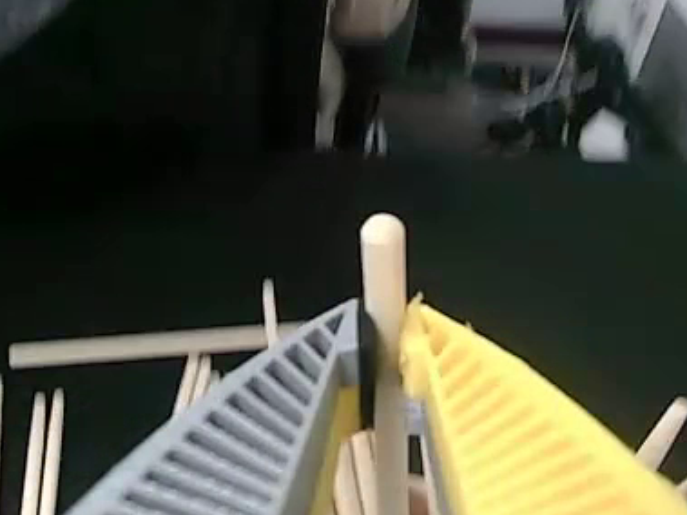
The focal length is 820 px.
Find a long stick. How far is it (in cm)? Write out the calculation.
Position in the image: (214, 340)
Edge pixels: (9, 356), (265, 337)
Size in pixels = √((265 - 9)² + (356 - 337)²) = 257 px
Actual size ≈ 11.9 cm
Depth = focal length · actual size / size in pixels = 820 · 11.9 / 257 = 38.0 cm
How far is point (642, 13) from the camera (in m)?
1.348
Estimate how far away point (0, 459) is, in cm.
35.6
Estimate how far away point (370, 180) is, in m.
0.510
